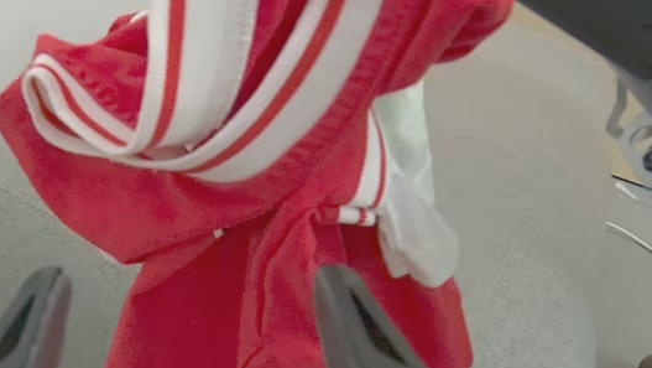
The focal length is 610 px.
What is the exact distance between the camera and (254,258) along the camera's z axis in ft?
0.529

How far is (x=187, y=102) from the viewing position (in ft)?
0.415

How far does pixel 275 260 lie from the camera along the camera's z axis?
6.12 inches

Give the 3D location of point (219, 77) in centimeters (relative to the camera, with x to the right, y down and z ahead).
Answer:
(-2.2, -2.2, 12.7)

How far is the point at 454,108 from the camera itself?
71.1 cm

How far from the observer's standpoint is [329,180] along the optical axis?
0.161 meters

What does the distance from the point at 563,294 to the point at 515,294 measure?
0.054m

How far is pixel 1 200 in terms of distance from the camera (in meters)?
0.467

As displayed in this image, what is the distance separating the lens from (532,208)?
595 millimetres

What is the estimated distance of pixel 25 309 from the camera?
3.23 inches

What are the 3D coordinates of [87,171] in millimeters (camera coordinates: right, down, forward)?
(-64, -4, 155)

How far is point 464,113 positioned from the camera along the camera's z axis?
707 mm

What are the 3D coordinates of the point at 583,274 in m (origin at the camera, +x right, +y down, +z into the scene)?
(0.215, 0.079, 0.572)
